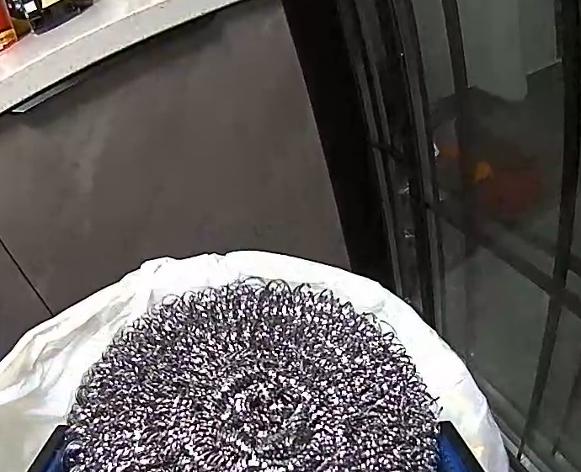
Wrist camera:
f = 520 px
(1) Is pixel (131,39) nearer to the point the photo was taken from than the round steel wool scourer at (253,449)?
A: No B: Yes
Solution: A
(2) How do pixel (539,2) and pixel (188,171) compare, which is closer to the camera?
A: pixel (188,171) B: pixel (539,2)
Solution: B
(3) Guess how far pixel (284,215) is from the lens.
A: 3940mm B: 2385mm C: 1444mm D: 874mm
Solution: D
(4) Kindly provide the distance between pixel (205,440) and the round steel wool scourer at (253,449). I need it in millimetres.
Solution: 10mm
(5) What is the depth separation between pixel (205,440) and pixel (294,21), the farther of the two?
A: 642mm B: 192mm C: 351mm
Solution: A
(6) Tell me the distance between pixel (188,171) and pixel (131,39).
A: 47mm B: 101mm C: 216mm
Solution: C
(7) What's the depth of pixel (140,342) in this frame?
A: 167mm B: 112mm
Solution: B
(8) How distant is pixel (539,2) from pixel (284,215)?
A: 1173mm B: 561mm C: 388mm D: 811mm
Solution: B
